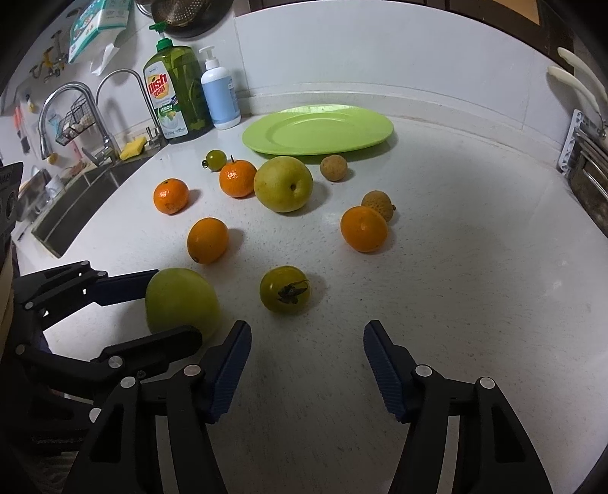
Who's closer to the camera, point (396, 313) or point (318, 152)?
point (396, 313)
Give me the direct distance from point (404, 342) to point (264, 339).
86 mm
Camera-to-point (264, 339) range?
138 mm
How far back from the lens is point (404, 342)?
127 mm
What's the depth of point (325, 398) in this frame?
112 mm
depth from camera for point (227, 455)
92 mm
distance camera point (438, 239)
173 mm
